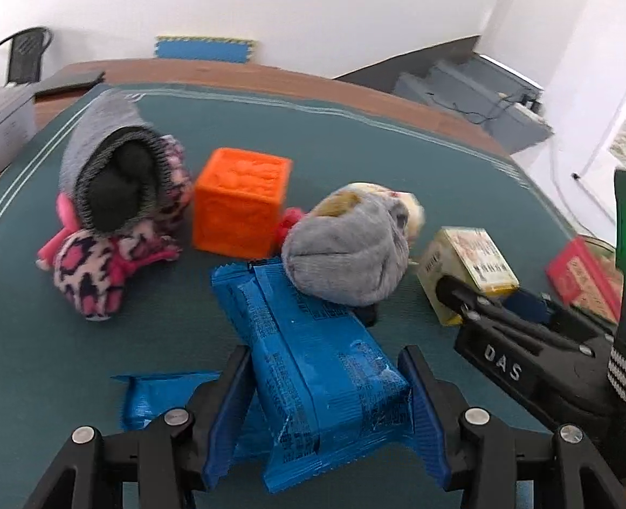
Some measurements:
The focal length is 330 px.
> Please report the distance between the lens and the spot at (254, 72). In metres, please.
About 0.544 metres from the camera.
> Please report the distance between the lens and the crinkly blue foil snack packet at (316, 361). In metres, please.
About 0.103 metres from the camera.
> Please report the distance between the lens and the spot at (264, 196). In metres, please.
About 0.188 metres from the camera.
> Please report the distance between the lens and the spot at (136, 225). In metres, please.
About 0.158 metres from the camera.
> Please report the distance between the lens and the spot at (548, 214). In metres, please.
About 0.452 metres from the camera.
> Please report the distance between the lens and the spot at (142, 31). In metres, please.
About 1.373 metres from the camera.
